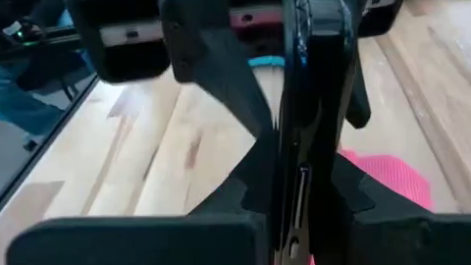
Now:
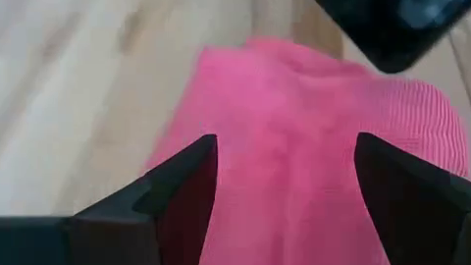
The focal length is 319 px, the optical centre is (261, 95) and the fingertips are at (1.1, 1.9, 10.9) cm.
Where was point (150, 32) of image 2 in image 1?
[206, 153]
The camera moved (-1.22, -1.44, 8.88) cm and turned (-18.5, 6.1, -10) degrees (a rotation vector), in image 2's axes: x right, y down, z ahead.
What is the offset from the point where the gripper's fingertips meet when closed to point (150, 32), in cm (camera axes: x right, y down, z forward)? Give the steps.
Same point in image 1: (206, 153)
Lens distortion: small
With the camera's turn undone = (206, 153) rotated by (18.5, -6.1, 10) degrees = (170, 36)
Parallax in x = 170 - 150 = 20 px
Pixels from centre = 170 - 261 = -91 px
Depth = (focal length * move right - pixels from centre * move ahead) / parallax = (319 * (-1.22) - (-91) * 8.88) / 20 = (-389.18 - (-808.08)) / 20 = 418.9 / 20 = 20.9 cm
Right of the camera = (x - centre x) * depth / focal length = (150 - 261) * 20.9 / 319 = -7.3 cm
Down from the camera = (y - centre y) * depth / focal length = (32 - 95) * 20.9 / 319 = -4.1 cm
Offset = (right, down, depth) - fingertips = (-7.3, -4.1, 20.9) - (1.1, 1.9, 10.9) = (-8.4, -6.0, 10.0) cm
Would the fingertips close on that exact spot? no
